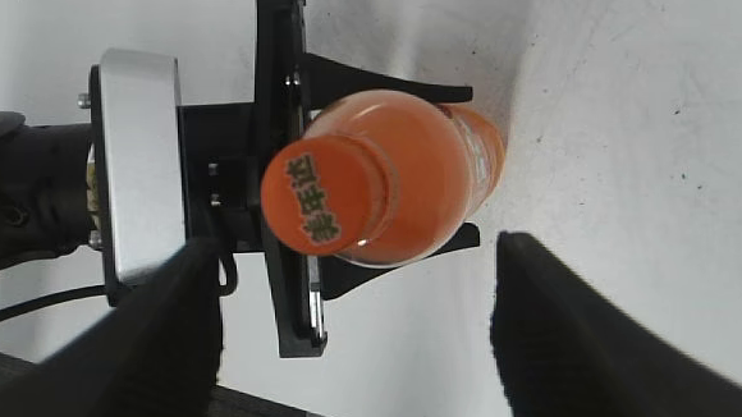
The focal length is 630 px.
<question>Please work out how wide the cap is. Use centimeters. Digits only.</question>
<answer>3.1</answer>
